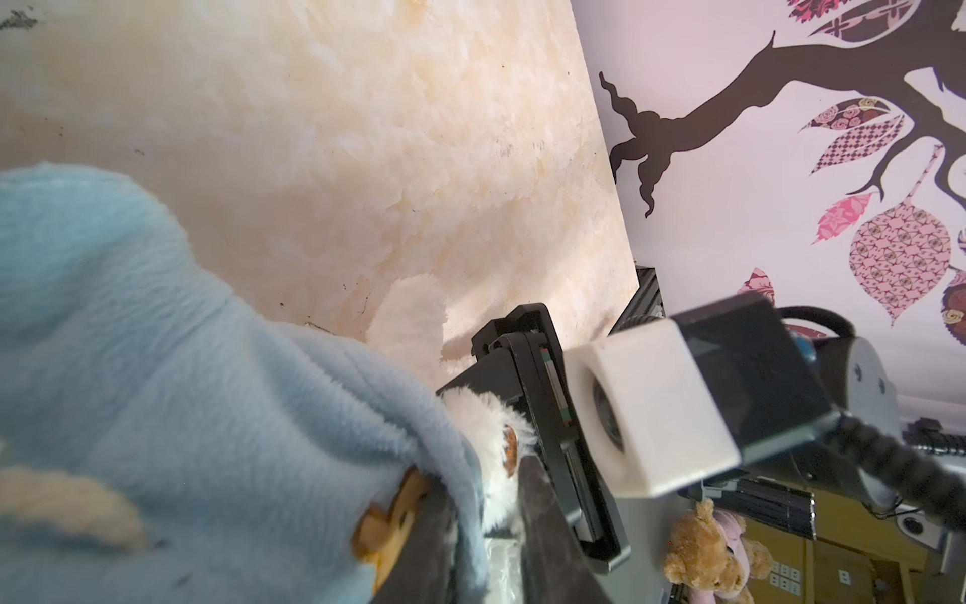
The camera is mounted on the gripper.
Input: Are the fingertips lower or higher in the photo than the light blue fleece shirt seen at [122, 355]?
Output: lower
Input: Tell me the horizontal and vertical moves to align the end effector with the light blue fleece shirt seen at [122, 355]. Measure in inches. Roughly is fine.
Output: left: 3, up: 2
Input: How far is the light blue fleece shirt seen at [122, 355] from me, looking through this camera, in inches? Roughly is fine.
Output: 3
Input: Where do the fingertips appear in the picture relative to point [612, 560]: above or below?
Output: above
